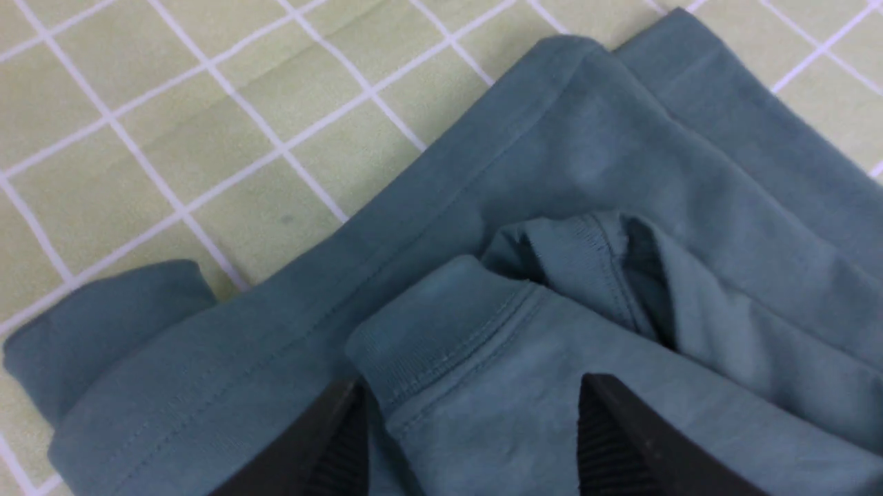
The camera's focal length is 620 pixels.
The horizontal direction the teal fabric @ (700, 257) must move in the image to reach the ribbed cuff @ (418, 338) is left.
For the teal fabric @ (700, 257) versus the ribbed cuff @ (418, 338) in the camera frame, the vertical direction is up.
